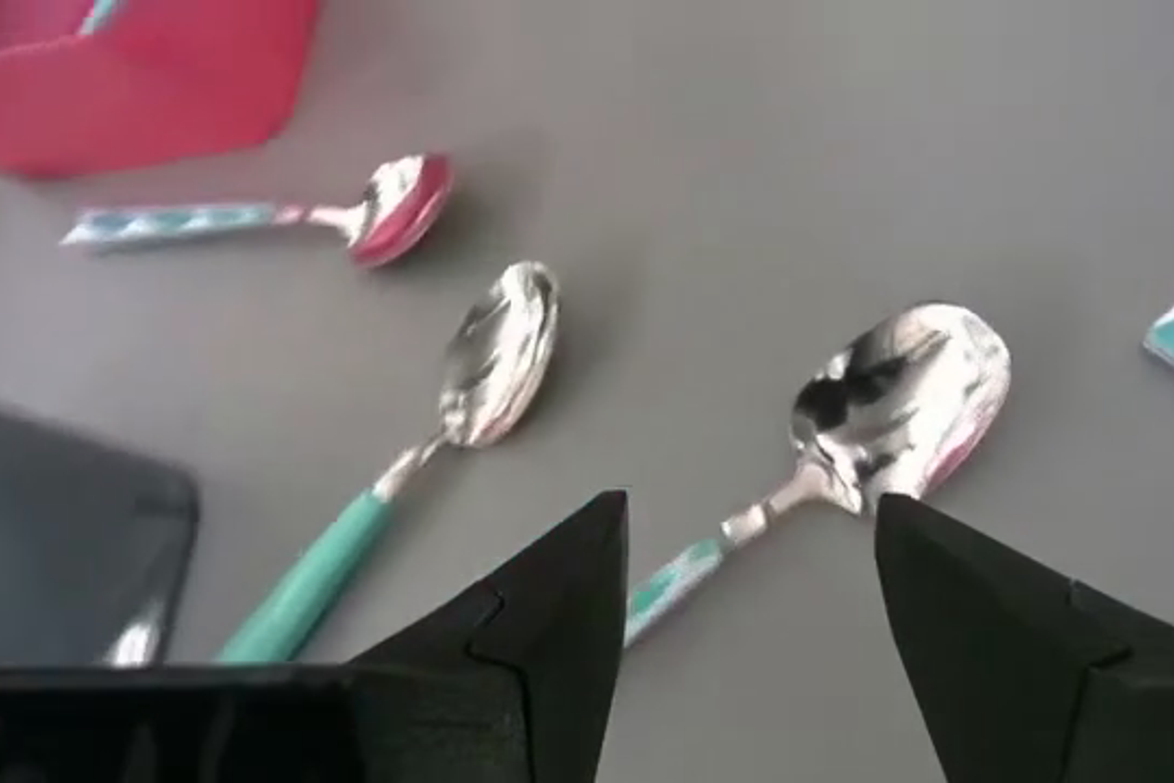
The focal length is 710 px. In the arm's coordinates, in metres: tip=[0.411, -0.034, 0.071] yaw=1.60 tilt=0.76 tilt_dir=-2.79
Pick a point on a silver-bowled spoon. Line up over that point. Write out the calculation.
Silver-bowled spoon: at (903, 403)
Spot straight below the gripper: (818, 576)
Error right in the picture ≈ 0.025 m
Error up in the picture ≈ 0.036 m
Picture right, in the arm's axes = (cos(yaw), sin(yaw)) = (cos(1.60), sin(1.60)) = (-0.029, 1.000)
Picture up, in the arm's axes = (-sin(yaw), cos(yaw)) = (-1.000, -0.029)
Move = error right × picture right + error up × picture up = 0.025 × (-0.029, 1.000) + 0.036 × (-1.000, -0.029) = (-0.037, 0.024) m
New position = tip + move = (0.411, -0.034) + (-0.037, 0.024) = (0.374, -0.010) m
Distance to move = √((-0.037)² + 0.024²) = 0.044 m
Already lined up (within 0.02 m)? 0.044 ≥ 0.02, so no
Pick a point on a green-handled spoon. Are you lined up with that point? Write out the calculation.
Green-handled spoon: at (492, 359)
Spot straight below the gripper: (818, 576)
Error right in the picture ≈ -0.088 m
Error up in the picture ≈ 0.063 m
Picture right, in the arm's axes = (cos(yaw), sin(yaw)) = (cos(1.60), sin(1.60)) = (-0.029, 1.000)
Picture up, in the arm's axes = (-sin(yaw), cos(yaw)) = (-1.000, -0.029)
Move = error right × picture right + error up × picture up = -0.088 × (-0.029, 1.000) + 0.063 × (-1.000, -0.029) = (-0.060, -0.090) m
New position = tip + move = (0.411, -0.034) + (-0.060, -0.090) = (0.351, -0.124) m
Distance to move = √((-0.060)² + (-0.090)²) = 0.108 m
Lined up (within 0.02 m)? 0.108 ≥ 0.02, so no
